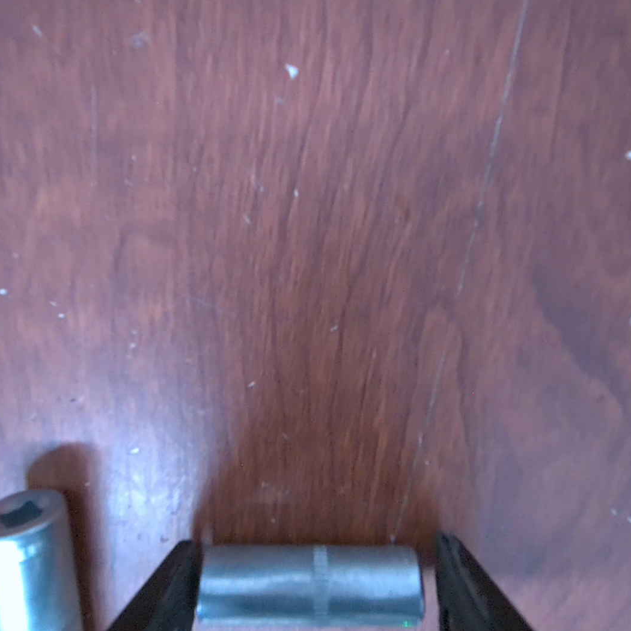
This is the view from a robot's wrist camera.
Relative to the gripper, the long silver socket seen at (21, 532) is on the left.
In the tool frame, the up-or-down offset from the tool line to the long silver socket seen at (21, 532) is 1.8 centimetres up.
